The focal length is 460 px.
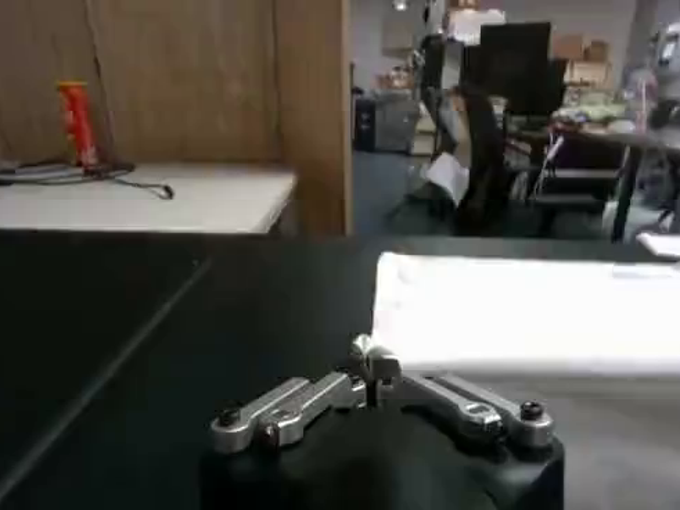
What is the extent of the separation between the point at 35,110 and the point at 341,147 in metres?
1.026

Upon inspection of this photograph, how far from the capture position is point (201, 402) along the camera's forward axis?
331 millimetres

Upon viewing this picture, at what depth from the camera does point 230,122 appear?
1370 millimetres

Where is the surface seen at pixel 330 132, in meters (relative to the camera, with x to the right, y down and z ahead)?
(-0.023, -0.295, 1.102)

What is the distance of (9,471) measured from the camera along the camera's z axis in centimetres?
27.0

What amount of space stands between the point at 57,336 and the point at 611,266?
59.2 cm

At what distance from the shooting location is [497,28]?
7.404 ft

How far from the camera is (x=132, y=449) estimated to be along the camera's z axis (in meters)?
0.289

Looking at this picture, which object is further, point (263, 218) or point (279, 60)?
point (279, 60)

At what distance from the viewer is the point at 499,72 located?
2318 mm

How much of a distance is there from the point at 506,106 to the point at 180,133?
1771 millimetres

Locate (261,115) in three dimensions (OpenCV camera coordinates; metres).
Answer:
(-0.235, -0.415, 1.364)

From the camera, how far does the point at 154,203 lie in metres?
0.885

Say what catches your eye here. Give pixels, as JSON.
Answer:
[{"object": "white fabric", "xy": [569, 312]}]

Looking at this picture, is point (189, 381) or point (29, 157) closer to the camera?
point (189, 381)

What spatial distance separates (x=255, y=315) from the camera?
17.83 inches

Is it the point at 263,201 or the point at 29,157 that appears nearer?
the point at 263,201

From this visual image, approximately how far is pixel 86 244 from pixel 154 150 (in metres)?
0.849
